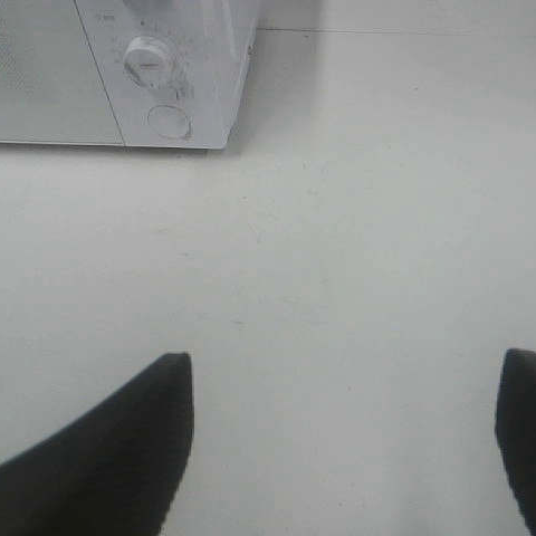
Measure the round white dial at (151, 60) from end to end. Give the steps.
Real size ≈ 3.8 cm
Edge pixels: (140, 83), (162, 40)
Size in pixels = √((162 - 140)² + (83 - 40)²) = 48 px
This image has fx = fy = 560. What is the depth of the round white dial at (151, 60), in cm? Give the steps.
Depth = focal length · real size / size in pixels = 560 · 3.8 / 48 = 44.3 cm
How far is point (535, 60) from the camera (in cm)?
66.1
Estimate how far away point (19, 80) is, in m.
0.465
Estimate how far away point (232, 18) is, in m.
0.517
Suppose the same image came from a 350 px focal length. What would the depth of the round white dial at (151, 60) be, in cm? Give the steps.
Depth = focal length · real size / size in pixels = 350 · 3.8 / 48 = 27.7 cm
